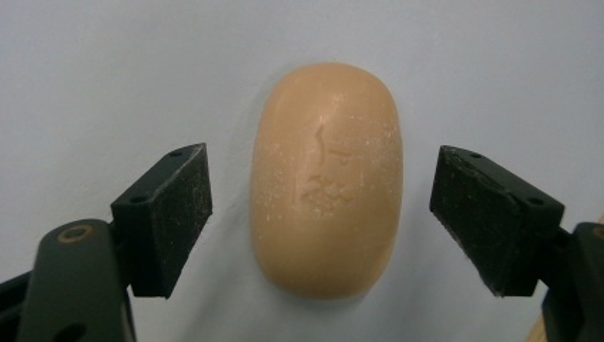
Does the width of the peach soap bar exceed 2.8 centimetres? Yes
Measure the peach soap bar for me, longest side. In cm, please. Digits only. 9.1
Need depth of the peach soap bar from the camera. In cm, please. Digits only. 11.1
